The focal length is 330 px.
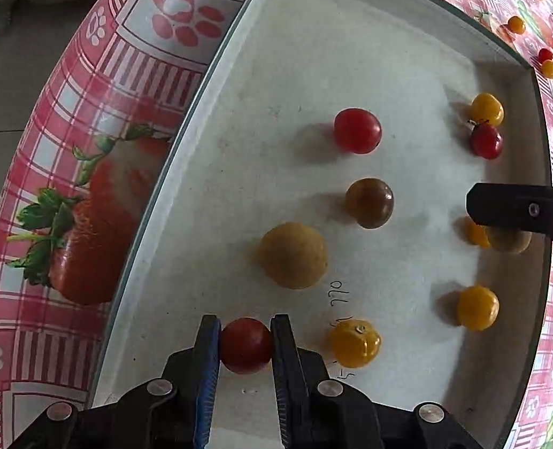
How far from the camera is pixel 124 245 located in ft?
0.454

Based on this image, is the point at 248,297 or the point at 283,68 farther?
the point at 283,68

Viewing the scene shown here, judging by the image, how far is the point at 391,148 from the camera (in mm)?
172

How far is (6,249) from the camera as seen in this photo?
0.093 metres

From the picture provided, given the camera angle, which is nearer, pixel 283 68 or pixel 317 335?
pixel 317 335

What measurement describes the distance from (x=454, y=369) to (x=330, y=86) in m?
0.174

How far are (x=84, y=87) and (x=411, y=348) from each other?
20.3cm

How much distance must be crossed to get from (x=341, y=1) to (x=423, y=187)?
143 millimetres

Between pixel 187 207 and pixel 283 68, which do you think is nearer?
pixel 187 207

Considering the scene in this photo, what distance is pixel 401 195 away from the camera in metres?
0.167

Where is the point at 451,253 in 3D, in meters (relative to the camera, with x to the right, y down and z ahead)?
(0.099, 0.015, 0.167)

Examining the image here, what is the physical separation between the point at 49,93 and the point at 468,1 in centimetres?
37.0

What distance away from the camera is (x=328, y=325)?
14.6 centimetres

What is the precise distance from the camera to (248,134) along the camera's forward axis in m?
0.159

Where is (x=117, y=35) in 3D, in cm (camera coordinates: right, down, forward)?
(-7.7, -9.7, 13.3)

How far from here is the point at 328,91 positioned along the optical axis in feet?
0.566

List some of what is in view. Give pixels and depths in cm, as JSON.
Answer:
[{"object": "red cherry tomato", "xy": [246, 346], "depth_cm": 10.8}, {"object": "white tray", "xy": [297, 36], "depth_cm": 17.9}]

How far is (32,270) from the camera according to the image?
4.27 inches
